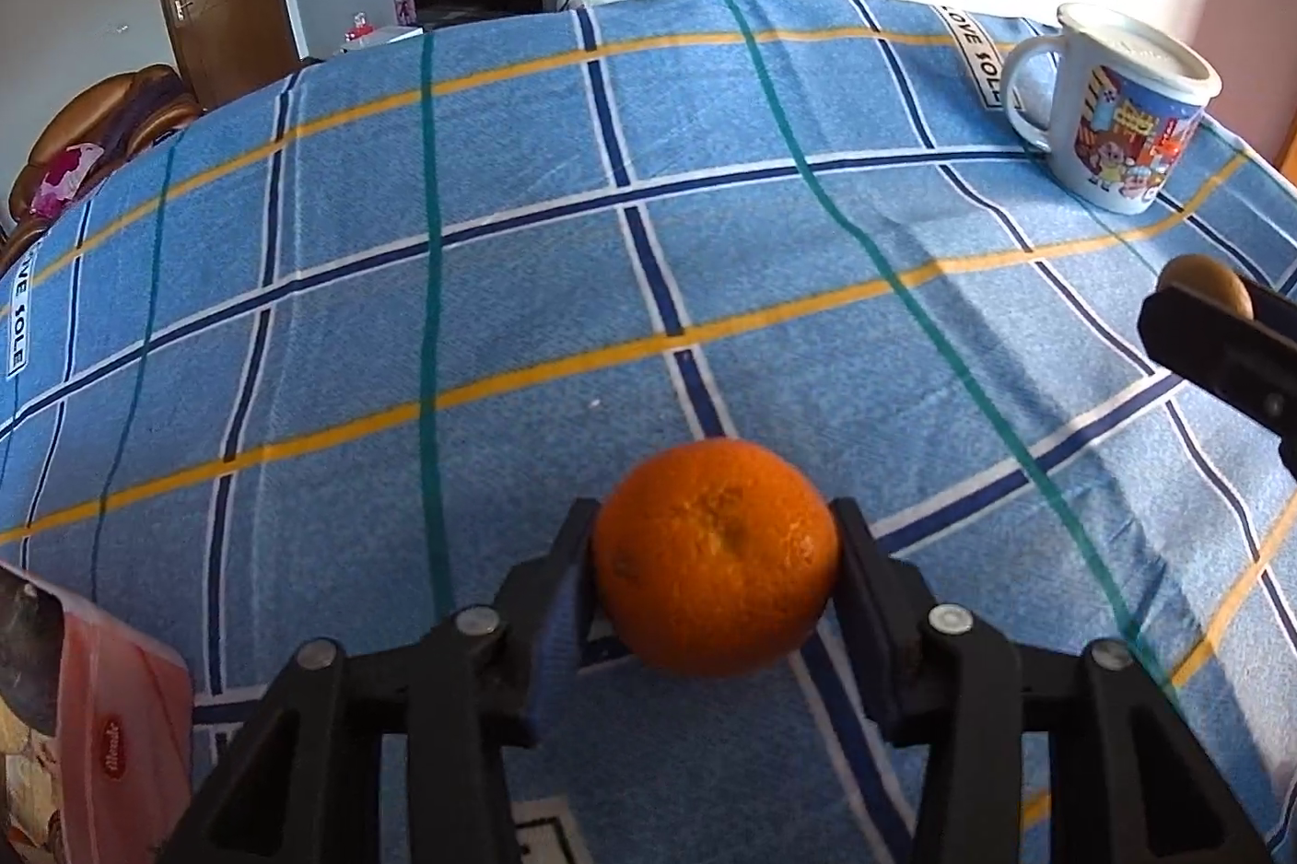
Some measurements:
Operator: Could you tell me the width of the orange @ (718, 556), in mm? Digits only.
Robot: 44
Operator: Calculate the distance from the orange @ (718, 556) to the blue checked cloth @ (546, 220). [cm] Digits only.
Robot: 15.8
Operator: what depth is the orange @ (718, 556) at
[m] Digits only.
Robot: 0.088
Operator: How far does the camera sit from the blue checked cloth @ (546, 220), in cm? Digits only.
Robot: 20.3
